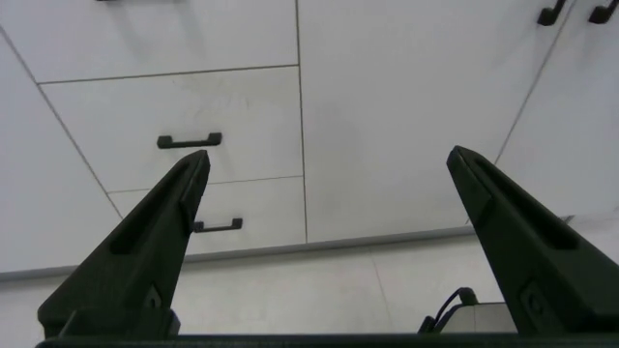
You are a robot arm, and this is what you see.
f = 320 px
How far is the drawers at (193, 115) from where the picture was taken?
0.505 m, roughly.
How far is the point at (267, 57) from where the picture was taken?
0.460 m, roughly.
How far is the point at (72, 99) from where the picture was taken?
0.467 m, roughly.
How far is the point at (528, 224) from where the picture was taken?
0.093 m, roughly.
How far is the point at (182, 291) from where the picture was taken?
0.774 m, roughly.
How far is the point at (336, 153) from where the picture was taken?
0.586 m, roughly.
